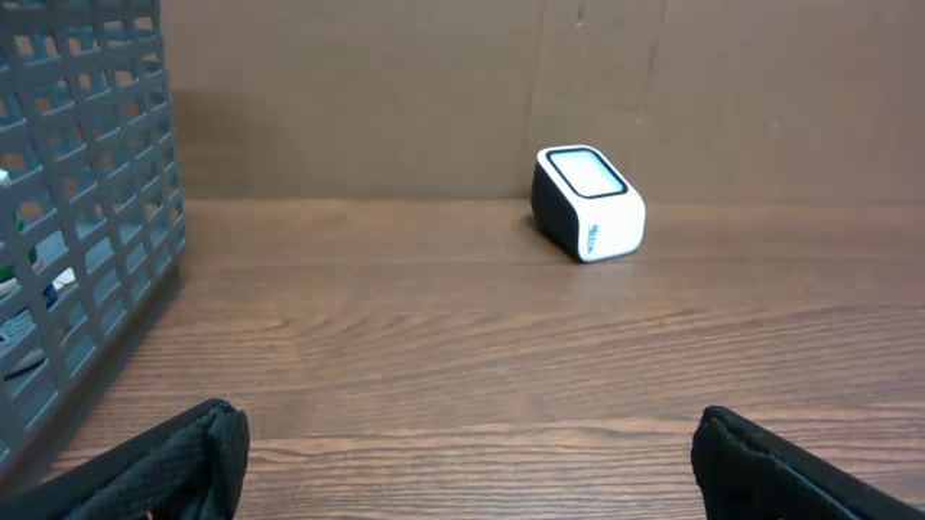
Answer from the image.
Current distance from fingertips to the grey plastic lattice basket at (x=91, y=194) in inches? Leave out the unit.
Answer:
11.0
